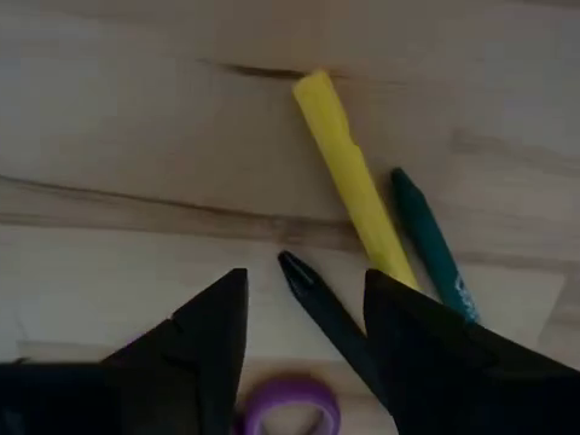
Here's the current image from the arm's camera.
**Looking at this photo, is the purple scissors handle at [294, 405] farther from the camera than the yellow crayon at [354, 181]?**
Yep.

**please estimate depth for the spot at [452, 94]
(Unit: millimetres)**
102

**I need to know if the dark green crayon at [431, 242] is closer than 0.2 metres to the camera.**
Yep.

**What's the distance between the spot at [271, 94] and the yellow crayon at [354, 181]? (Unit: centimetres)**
3.0

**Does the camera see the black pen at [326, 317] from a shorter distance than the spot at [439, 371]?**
Nope.

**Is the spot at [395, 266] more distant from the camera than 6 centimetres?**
Yep.

